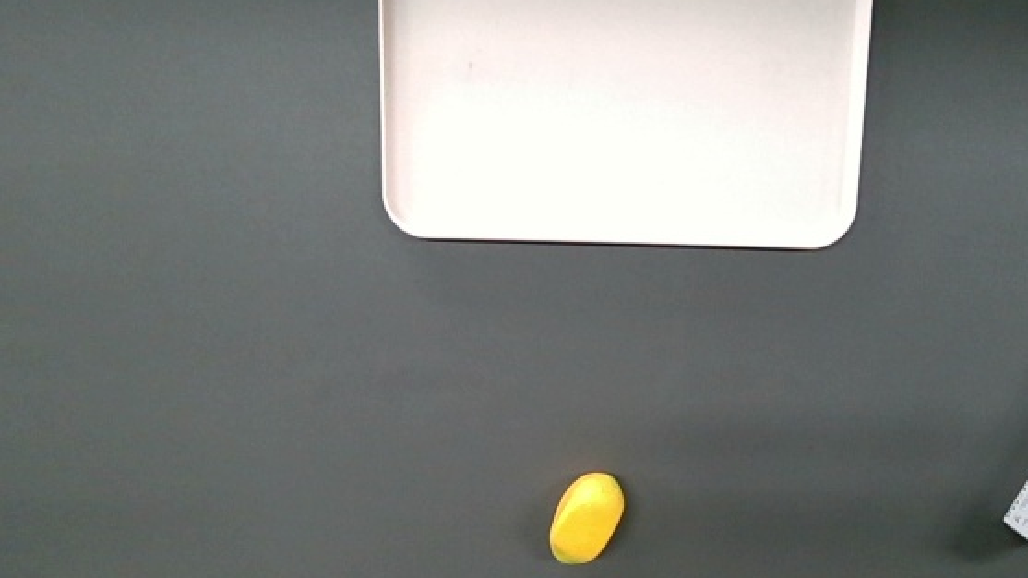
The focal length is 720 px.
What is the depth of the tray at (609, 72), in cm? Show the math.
Actual span ~ 37.6 cm
Opposite edges: (382, 77), (864, 77)
Span in the image = 864 - 382 = 482 px
Distance = focal length * actual span / span in the image = 720 * 37.6 / 482 = 56.2 cm
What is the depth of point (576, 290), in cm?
58.8
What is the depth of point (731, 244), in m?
0.579
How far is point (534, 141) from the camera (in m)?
0.568
